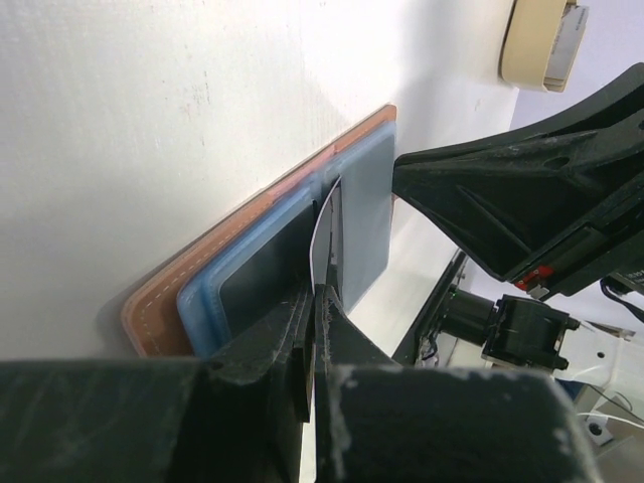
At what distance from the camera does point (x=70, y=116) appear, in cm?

7.3cm

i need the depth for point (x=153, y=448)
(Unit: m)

0.030m

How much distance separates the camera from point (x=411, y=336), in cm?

42.7cm

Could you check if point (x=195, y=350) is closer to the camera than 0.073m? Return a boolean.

false

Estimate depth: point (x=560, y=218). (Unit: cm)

17.8cm

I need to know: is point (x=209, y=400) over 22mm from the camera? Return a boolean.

true

